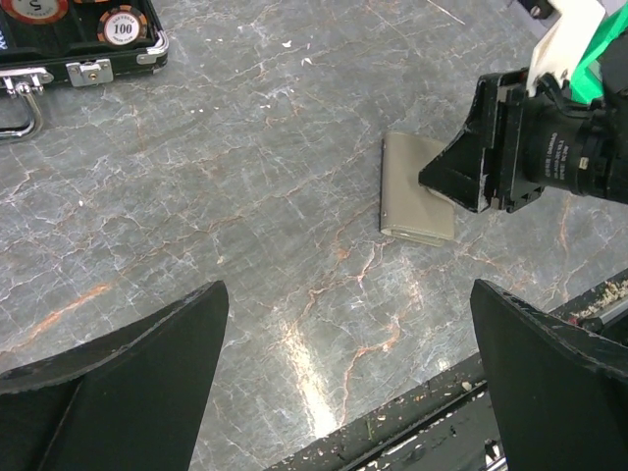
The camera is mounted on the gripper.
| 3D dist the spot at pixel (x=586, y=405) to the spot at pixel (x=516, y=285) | 16 in. |
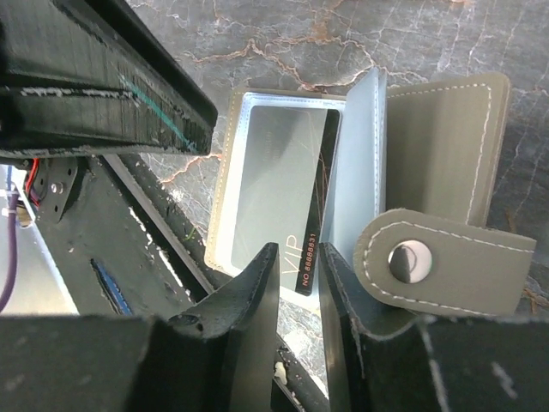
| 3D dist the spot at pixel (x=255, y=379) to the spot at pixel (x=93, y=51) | 5 in. |
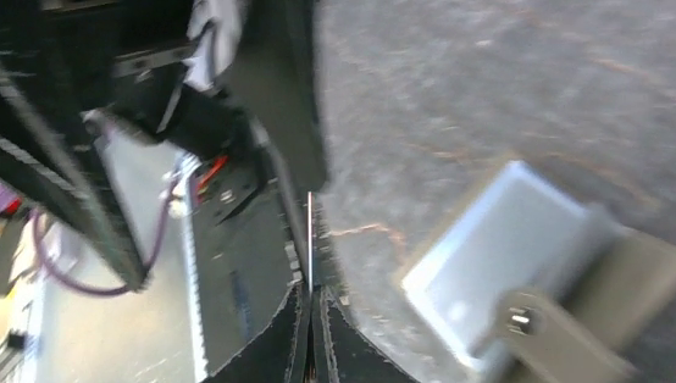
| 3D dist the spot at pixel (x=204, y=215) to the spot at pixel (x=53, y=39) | 14 in. |
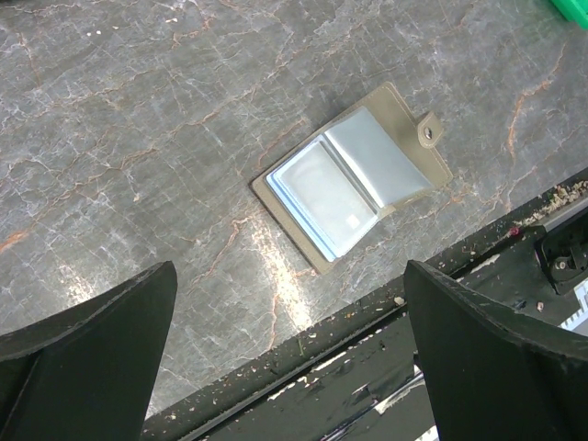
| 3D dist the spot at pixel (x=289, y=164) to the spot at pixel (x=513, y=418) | 11 in. |
